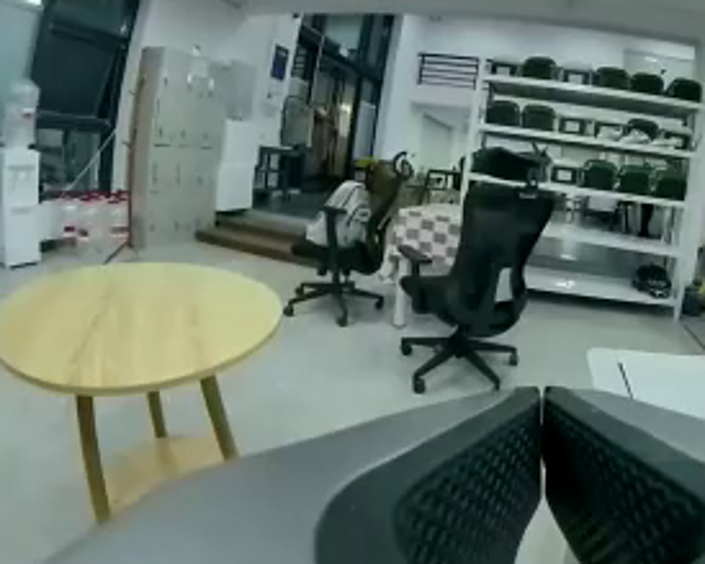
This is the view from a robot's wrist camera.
**Question:** Quick one: pixel <564, 251> nearer the lens than pixel <364, 253>?
**Answer:** no

**Question:** Estimate the distance that separates pixel <364, 253> and pixel <356, 292>.
**Answer:** approximately 0.42 metres

**Question:** Is pixel <356, 292> in front of pixel <263, 186>, as seen from the camera?
**Answer:** yes

**Question:** Which is further off, pixel <207, 271> or pixel <304, 253>?
**Answer:** pixel <304, 253>

